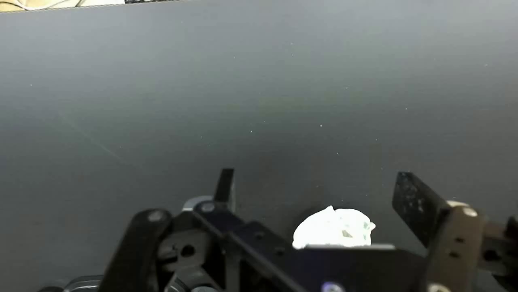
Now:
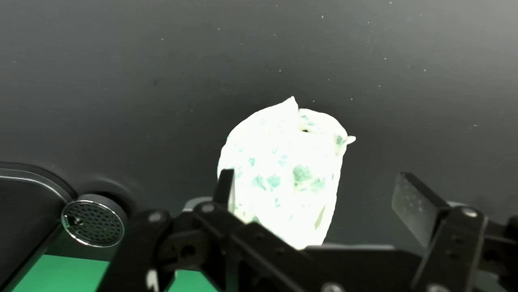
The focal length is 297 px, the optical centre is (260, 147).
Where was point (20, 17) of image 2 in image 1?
[161, 183]
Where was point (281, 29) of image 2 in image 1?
[314, 164]
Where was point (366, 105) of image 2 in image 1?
[378, 197]
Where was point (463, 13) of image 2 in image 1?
[422, 136]
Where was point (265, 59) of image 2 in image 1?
[307, 181]
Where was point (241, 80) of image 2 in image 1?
[294, 195]
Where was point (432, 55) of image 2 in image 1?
[411, 161]
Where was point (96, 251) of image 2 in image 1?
out of view
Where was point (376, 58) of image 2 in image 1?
[376, 169]
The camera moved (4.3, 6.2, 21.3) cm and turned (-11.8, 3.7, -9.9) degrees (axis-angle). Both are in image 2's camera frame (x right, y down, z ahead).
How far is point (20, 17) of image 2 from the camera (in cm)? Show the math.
Same point in image 1: (161, 183)
Lens distortion: small
With the camera's turn undone = (161, 183) rotated by (11.8, -3.7, 9.9) degrees = (139, 102)
Shift in x = 139 - 20 = 119 px
Pixels from centre = 139 - 260 = -121 px
Depth = (focal length * move right - pixels from centre * move ahead) / shift = (297 * 4.3 - (-121) * 21.3) / 119 = (1277.1 - (-2577.3)) / 119 = 3854.4 / 119 = 32.4 cm
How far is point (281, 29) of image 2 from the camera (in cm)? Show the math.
Same point in image 1: (314, 164)
Lens distortion: small
With the camera's turn undone = (314, 164) rotated by (11.8, -3.7, 9.9) degrees = (296, 110)
Shift in y = 110 - 29 = 81 px
Pixels from centre = 110 - 147 = -37 px
Depth = (focal length * move down - pixels from centre * move ahead) / shift = (297 * 6.2 - (-37) * 21.3) / 81 = (1841.4 - (-788.1)) / 81 = 2629.5 / 81 = 32.5 cm
